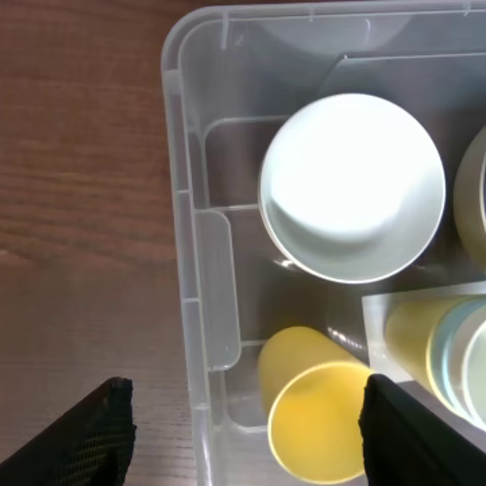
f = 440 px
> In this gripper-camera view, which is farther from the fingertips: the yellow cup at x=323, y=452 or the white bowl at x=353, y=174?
white bowl
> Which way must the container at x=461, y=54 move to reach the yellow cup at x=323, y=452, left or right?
left
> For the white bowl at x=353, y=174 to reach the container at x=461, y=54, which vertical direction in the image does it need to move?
up
